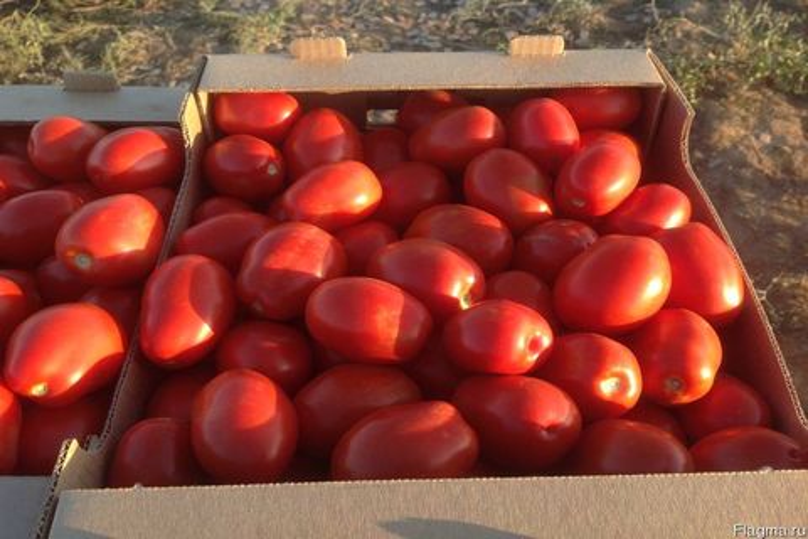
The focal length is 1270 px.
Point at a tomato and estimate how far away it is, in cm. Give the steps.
Location: (406, 443)
Edge pixels: (332, 455), (475, 435)
Span in pixels = √((475 - 332)² + (455 - 435)²) = 144 px
Real span ≈ 7.6 cm
Depth = focal length × real span / span in pixels = 1270 × 7.6 / 144 = 67.0 cm
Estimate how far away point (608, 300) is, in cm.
74.2
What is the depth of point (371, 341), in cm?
71.8
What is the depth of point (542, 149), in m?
0.875
